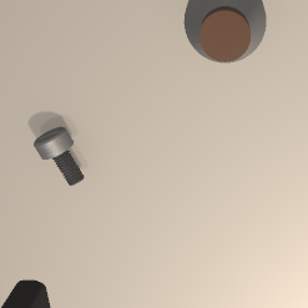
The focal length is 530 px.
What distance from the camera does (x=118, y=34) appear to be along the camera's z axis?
1.448 ft

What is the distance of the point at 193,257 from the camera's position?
0.531m

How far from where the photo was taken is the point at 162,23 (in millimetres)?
433

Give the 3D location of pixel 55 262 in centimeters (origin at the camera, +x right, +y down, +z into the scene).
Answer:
(-9.9, 11.0, 55.2)

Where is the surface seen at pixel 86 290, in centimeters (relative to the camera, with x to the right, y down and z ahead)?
(-6.9, 14.2, 56.4)

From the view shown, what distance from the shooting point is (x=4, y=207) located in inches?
20.86

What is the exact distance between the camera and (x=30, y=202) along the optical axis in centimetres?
52.4

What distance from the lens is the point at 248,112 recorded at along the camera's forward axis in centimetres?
45.6

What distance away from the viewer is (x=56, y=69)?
0.461 m

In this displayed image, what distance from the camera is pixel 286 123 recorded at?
456 mm

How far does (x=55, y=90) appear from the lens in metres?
0.470
